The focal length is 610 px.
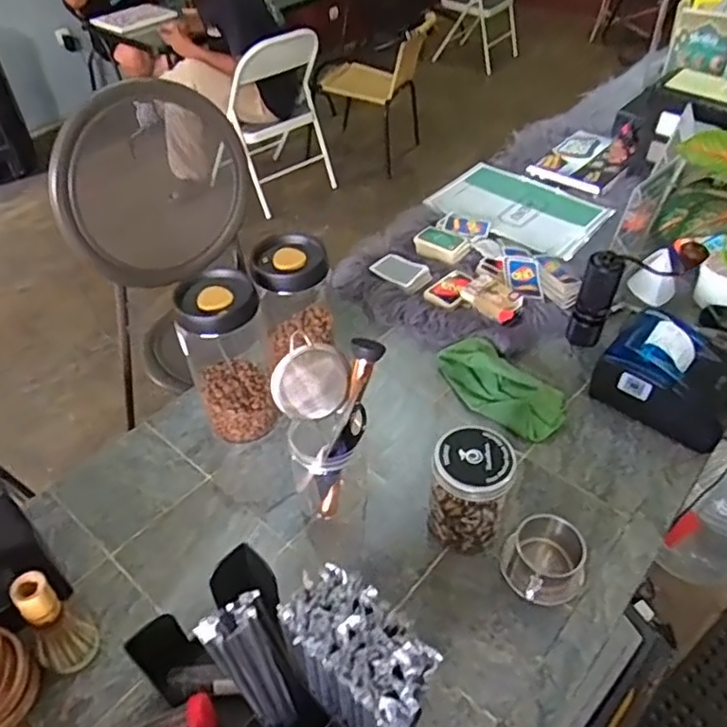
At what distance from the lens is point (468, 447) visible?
68.1 cm

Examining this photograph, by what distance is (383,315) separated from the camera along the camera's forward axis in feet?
3.362

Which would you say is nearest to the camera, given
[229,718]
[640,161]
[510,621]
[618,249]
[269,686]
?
[269,686]

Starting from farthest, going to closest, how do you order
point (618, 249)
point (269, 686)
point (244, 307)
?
1. point (618, 249)
2. point (244, 307)
3. point (269, 686)

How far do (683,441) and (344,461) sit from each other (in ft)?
1.554

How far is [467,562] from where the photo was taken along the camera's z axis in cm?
73.1

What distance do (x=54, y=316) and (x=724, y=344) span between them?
2514 millimetres

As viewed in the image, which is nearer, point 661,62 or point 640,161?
point 640,161

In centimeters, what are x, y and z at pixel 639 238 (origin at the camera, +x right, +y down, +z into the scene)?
(51.2, -23.3, 113.9)

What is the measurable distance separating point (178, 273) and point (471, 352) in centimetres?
76.4

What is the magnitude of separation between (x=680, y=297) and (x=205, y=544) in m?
0.918

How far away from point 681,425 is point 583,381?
0.488 ft

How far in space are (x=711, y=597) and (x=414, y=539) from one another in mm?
1368

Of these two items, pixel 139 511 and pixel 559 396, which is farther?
pixel 559 396

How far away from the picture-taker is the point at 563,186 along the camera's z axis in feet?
4.393

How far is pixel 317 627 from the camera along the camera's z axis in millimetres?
454

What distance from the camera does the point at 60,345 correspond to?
261.8 centimetres

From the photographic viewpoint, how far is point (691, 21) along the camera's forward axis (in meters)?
1.598

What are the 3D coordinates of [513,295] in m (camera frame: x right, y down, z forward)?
(0.248, -0.112, 1.014)

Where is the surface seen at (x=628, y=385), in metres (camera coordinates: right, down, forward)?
(0.368, 0.031, 0.854)

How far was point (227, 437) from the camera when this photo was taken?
0.859m

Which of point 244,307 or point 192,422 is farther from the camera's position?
point 192,422

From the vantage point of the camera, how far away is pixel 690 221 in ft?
3.113
